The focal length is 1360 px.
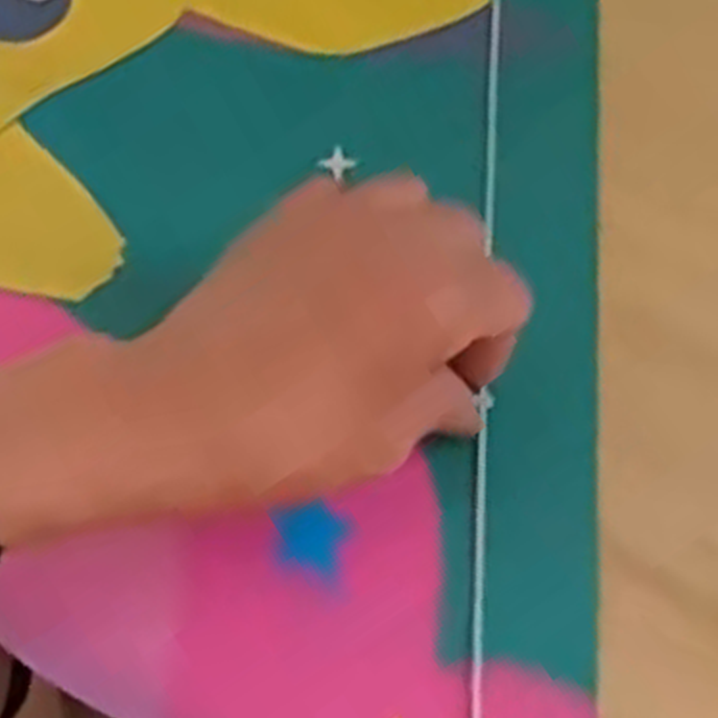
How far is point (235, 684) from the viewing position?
423 millimetres

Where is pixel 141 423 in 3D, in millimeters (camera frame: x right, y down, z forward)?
(-56, 17, 349)

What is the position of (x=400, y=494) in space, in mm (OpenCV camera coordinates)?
(13, 44, 440)

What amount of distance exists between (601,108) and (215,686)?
0.24m

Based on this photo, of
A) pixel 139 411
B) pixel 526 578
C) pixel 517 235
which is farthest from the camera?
pixel 517 235

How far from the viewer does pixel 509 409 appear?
1.492 ft

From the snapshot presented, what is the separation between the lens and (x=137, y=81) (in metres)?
0.50

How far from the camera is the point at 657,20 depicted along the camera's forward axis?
20.12 inches

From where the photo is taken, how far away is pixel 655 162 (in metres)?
0.49

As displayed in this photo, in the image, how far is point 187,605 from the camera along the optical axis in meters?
0.43

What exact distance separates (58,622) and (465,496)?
0.14m

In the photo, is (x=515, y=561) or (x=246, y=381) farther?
(x=515, y=561)

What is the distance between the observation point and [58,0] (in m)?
0.52

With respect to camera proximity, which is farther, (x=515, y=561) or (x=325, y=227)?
(x=515, y=561)

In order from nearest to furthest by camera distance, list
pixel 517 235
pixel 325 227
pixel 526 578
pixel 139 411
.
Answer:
pixel 139 411
pixel 325 227
pixel 526 578
pixel 517 235

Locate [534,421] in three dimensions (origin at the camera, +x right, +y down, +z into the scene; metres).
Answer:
(0.059, 0.021, 0.455)

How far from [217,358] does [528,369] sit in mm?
145

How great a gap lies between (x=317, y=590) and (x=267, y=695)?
36 mm

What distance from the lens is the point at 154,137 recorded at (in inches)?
19.39

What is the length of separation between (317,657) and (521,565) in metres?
0.07

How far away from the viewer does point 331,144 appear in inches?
19.34

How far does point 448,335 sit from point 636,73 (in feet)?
0.56

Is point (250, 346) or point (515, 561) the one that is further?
point (515, 561)
